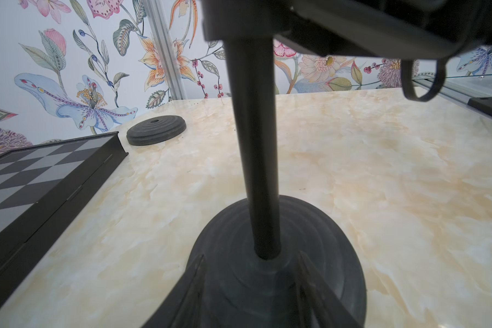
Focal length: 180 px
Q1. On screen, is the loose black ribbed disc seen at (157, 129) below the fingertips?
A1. No.

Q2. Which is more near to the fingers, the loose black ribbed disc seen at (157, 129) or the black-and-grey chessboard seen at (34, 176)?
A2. The black-and-grey chessboard.

